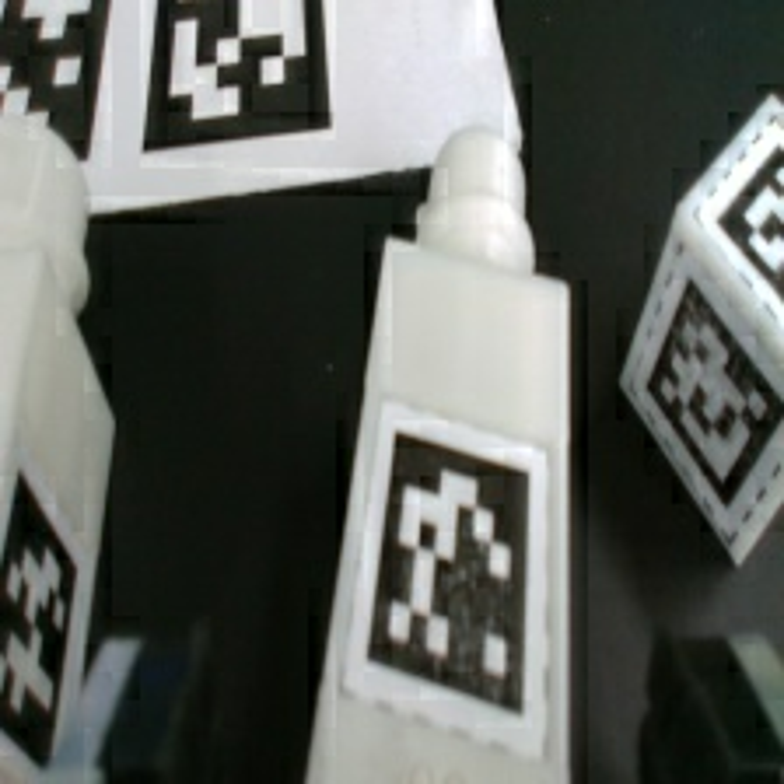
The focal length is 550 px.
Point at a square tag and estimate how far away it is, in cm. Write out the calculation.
Pixel: (449, 628)
Endpoints: (357, 567), (545, 588)
Span in the image = sqrt((545 - 357)^2 + (588 - 567)^2) = 189 px
Actual span: about 2.5 cm
Distance = focal length * actual span / span in the image = 550 * 2.5 / 189 = 7.3 cm
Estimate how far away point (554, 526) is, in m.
0.076
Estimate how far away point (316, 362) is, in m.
0.121
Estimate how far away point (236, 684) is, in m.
0.098
